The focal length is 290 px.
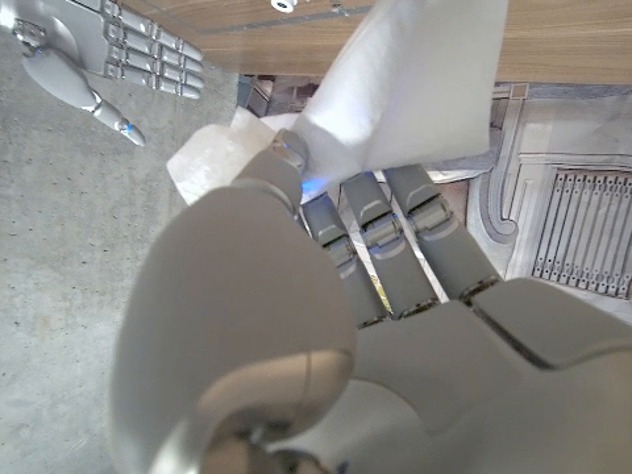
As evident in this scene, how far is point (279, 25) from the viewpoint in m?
0.560

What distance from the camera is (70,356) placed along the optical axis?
767 mm

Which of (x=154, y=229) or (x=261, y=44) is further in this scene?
(x=154, y=229)

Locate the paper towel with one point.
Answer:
[407, 79]

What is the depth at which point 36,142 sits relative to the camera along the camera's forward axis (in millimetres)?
636

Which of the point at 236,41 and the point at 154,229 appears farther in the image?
the point at 154,229

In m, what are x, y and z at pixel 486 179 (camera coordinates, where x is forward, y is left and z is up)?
(0.569, -0.339, 0.104)

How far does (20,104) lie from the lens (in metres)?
0.607

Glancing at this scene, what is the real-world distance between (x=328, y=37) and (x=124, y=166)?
1.881 feet

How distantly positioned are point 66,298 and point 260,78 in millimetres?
751

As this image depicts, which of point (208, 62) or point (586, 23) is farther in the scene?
point (208, 62)

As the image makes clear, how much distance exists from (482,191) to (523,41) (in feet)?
0.794

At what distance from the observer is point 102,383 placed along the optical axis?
839mm

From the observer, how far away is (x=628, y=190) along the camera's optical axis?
457mm

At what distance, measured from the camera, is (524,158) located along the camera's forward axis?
0.533 metres

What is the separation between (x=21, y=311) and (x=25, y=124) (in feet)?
1.220

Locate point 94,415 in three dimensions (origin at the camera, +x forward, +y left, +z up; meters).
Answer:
(0.841, 0.620, -0.461)

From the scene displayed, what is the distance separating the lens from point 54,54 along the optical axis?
0.353m
